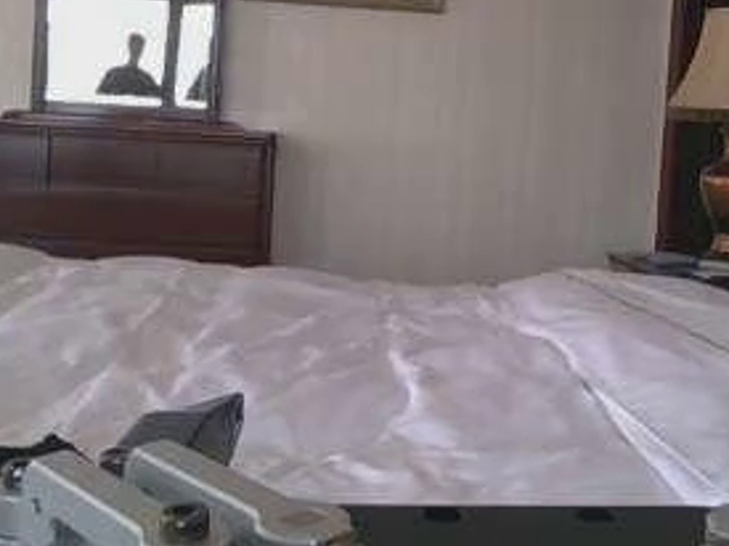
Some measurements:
**What's the distance from my viewpoint to the point at x=483, y=438? No need to be exact.**
The point at x=483, y=438 sits about 4 feet away.

**What's the distance from my viewpoint to the point at x=131, y=141? No need to be exact.**
The point at x=131, y=141 sits about 12 feet away.

**What's the distance from my viewpoint to the point at x=189, y=385? No need to be exact.**
The point at x=189, y=385 sits about 4 feet away.

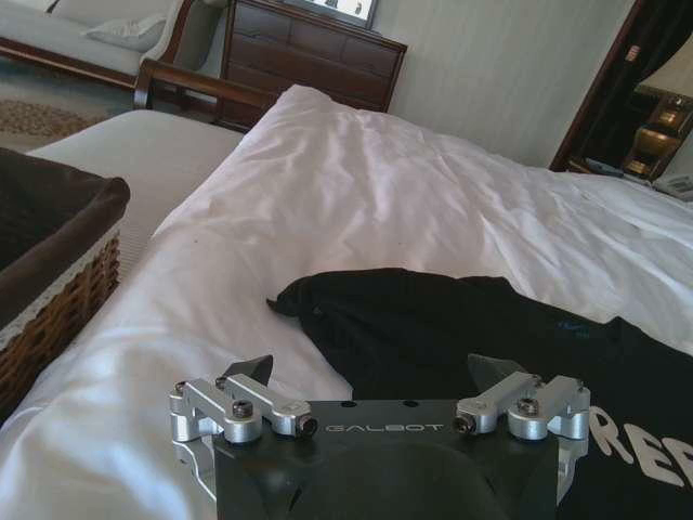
**What's the distance from my viewpoint to the point at x=381, y=24? No need to be exact.**
The point at x=381, y=24 sits about 10 feet away.

**What's the distance from my viewpoint to the point at x=467, y=38? No need to be exact.**
The point at x=467, y=38 sits about 10 feet away.

**What's the distance from my viewpoint to the point at x=601, y=144? No need to be exact.**
The point at x=601, y=144 sits about 11 feet away.

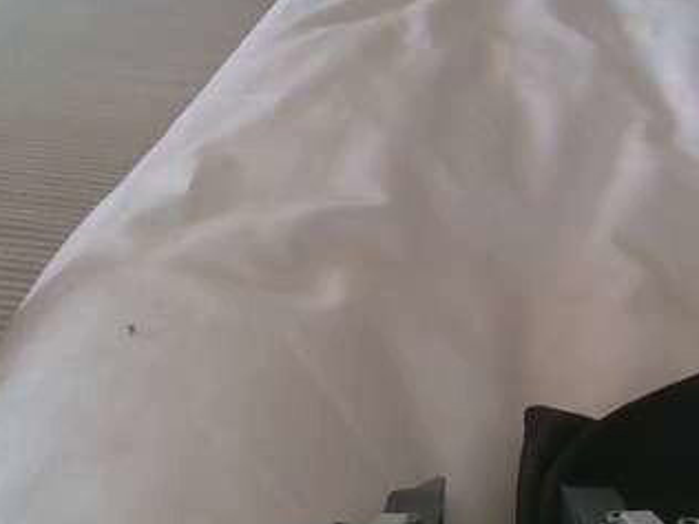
**What's the distance from my viewpoint to the point at x=217, y=204? No need to be exact.**
The point at x=217, y=204 sits about 1 foot away.

**What's the distance from my viewpoint to the point at x=178, y=98? No need to be exact.**
The point at x=178, y=98 sits about 3 feet away.

**What's the distance from my viewpoint to the point at x=567, y=9? No need to be exact.**
The point at x=567, y=9 sits about 2 feet away.

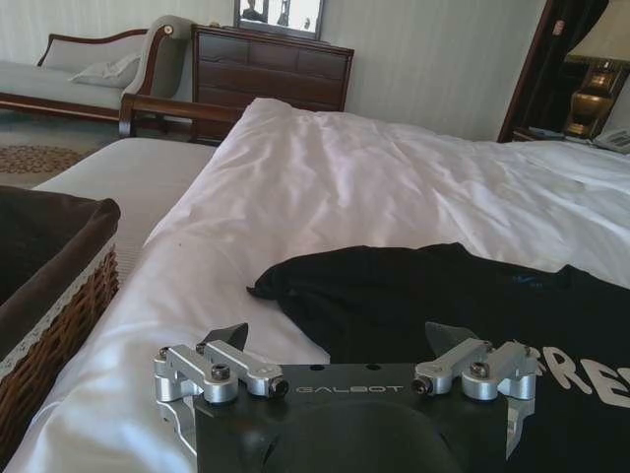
**What's the distance from my viewpoint to the point at x=349, y=62? No need to be exact.**
The point at x=349, y=62 sits about 9 feet away.

**What's the distance from my viewpoint to the point at x=444, y=118? No need to be exact.**
The point at x=444, y=118 sits about 11 feet away.

**What's the distance from my viewpoint to the point at x=432, y=112? No need to be exact.**
The point at x=432, y=112 sits about 11 feet away.

